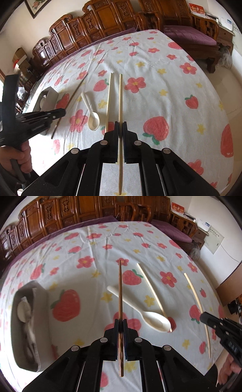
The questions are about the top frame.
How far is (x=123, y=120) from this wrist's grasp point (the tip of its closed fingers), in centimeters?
6.2

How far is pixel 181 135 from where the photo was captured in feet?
0.44

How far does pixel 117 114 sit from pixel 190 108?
16.2 centimetres

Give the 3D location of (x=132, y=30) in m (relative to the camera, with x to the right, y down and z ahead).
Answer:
(0.136, -0.794, 0.813)

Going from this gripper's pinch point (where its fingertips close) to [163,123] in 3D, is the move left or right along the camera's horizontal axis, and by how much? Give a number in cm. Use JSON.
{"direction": "right", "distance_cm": 7.9}

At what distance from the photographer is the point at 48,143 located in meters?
0.22

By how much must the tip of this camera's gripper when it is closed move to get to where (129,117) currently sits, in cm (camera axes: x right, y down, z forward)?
(1.7, -0.3, 6.1)

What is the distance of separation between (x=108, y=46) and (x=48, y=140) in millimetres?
537

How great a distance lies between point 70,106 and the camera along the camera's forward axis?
27.5 cm

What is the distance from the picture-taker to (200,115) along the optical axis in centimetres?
13.6

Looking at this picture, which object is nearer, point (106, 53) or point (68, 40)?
point (106, 53)

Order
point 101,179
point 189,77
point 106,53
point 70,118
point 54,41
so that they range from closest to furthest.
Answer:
point 101,179 < point 189,77 < point 70,118 < point 106,53 < point 54,41

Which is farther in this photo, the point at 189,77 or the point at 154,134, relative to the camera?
the point at 189,77

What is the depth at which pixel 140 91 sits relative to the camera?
8.57 inches

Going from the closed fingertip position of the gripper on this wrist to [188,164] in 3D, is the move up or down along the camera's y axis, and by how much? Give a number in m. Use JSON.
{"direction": "down", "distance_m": 0.071}

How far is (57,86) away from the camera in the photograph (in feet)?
1.35

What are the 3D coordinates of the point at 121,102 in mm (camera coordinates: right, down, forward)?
(2, 1, 155)

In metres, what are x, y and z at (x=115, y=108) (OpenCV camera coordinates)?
(-0.012, 0.016, 0.214)

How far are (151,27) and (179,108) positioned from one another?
72.6cm

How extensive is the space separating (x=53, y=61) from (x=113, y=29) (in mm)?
1199

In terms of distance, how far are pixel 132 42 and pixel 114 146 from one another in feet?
1.54

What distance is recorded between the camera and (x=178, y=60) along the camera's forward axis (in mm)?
234

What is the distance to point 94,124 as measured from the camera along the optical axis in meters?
0.21

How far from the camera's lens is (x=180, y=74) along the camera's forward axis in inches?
8.05

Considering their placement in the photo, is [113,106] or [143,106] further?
[113,106]

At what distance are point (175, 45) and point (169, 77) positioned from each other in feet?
0.72

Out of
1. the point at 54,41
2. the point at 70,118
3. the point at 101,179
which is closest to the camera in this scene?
the point at 101,179
